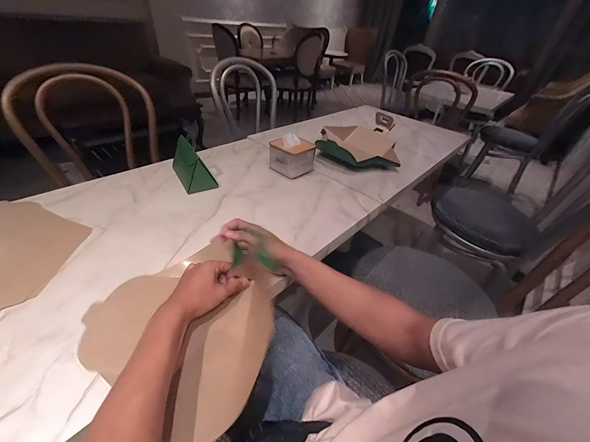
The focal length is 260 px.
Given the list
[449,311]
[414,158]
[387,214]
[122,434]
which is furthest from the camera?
[387,214]

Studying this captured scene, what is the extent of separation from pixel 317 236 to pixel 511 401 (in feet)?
1.388

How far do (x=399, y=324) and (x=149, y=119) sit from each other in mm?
1101

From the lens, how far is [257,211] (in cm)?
64.0

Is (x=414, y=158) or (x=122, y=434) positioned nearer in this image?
(x=122, y=434)

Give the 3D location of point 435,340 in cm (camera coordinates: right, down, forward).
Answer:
(18.6, 15.8, 34.7)

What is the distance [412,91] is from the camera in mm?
1736

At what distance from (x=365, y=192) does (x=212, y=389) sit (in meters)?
0.607

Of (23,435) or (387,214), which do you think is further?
(387,214)

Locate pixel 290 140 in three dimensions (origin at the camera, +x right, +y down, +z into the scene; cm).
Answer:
(-1.2, -24.1, 78.5)

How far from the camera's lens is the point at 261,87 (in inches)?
53.75

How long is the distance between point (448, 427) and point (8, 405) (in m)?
0.495

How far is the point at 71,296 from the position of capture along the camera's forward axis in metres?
0.430

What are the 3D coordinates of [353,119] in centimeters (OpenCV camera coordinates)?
(29.1, -50.7, 131.1)

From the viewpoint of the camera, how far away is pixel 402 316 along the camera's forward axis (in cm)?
41.4

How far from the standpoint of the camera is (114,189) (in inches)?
27.10

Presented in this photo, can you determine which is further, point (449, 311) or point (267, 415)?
point (449, 311)

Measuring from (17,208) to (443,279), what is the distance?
114.7cm

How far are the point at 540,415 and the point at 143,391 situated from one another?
0.343 m

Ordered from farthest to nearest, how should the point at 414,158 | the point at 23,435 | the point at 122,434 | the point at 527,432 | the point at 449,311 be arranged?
the point at 414,158
the point at 449,311
the point at 23,435
the point at 122,434
the point at 527,432

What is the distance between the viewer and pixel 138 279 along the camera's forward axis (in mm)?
473

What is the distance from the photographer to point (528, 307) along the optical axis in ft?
3.947

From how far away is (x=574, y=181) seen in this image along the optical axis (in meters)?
1.202
